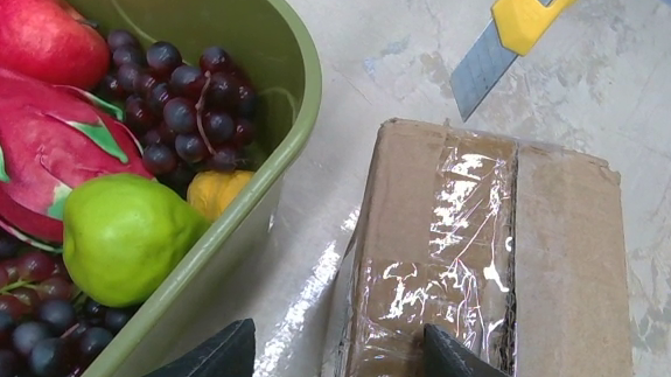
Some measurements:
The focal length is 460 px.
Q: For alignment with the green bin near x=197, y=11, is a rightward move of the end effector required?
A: no
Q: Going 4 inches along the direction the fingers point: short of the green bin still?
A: yes
